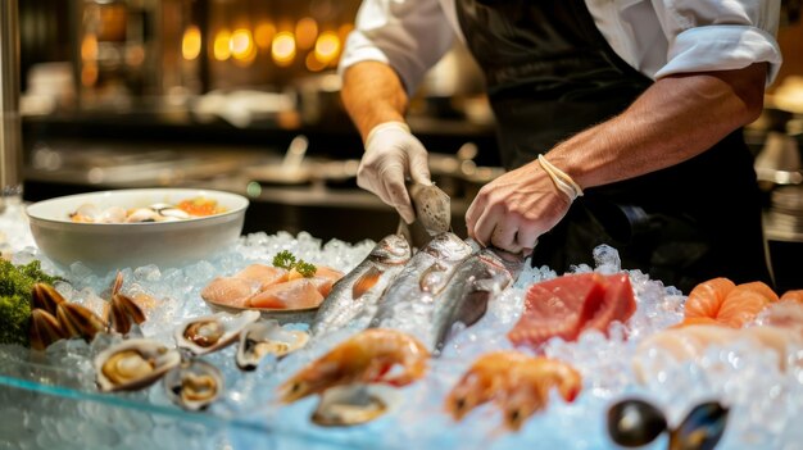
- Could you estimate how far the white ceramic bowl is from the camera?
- About 1.65m
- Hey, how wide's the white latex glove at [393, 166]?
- About 0.10m
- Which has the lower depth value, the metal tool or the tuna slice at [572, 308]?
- The tuna slice
